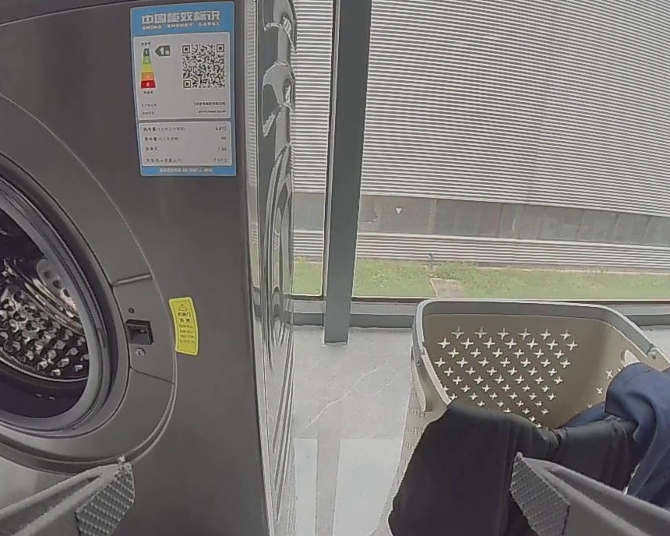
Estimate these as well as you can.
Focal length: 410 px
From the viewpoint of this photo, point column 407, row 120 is 99.4cm away.
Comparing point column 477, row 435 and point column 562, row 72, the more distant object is point column 562, row 72.
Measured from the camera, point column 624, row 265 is 122.2cm away.
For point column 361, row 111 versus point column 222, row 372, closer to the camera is point column 222, row 372.
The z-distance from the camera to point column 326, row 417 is 84.6cm.
